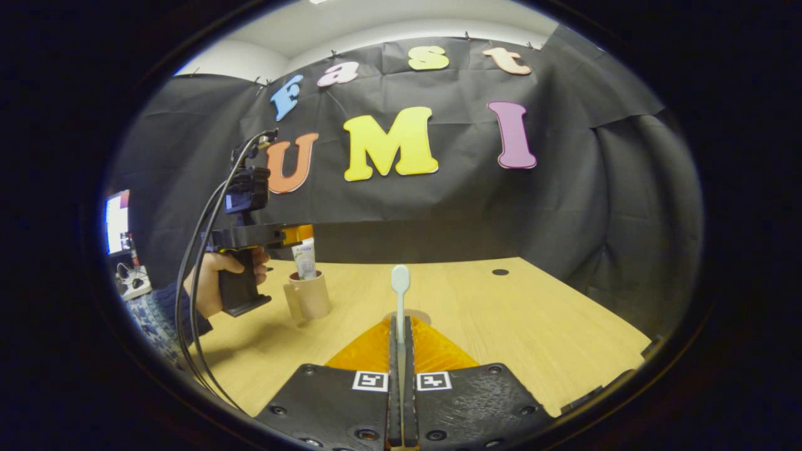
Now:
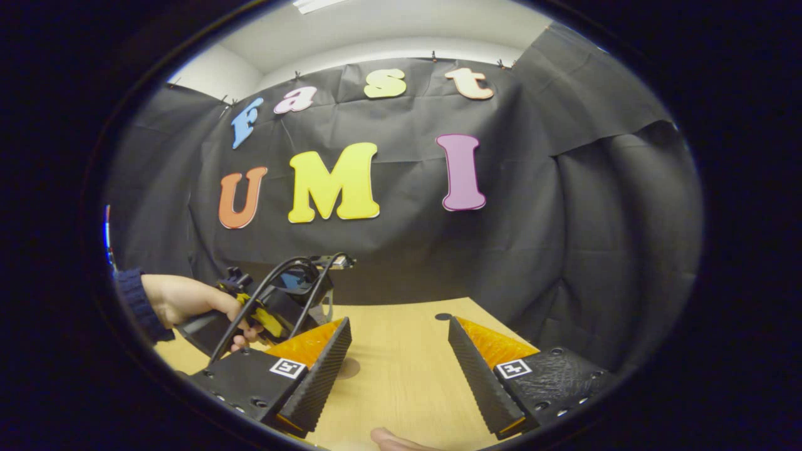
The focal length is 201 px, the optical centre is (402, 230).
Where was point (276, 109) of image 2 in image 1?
[319, 82]
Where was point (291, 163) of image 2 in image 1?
[344, 126]
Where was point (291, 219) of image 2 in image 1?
[347, 177]
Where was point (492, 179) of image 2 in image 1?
[539, 144]
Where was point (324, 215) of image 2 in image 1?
[383, 172]
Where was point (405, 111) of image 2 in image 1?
[452, 81]
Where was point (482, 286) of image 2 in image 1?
[535, 244]
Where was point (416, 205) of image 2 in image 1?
[473, 161]
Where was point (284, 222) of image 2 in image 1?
[339, 180]
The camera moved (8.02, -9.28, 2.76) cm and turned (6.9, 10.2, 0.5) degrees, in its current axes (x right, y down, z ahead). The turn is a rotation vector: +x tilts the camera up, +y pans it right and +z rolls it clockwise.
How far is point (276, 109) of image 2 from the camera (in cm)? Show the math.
Same point in image 1: (319, 82)
Lens distortion: too large to triangulate
Estimated depth ≈ 72.1 cm
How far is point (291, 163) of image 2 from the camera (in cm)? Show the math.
Same point in image 1: (344, 126)
Lens distortion: too large to triangulate
Estimated depth ≈ 70.1 cm
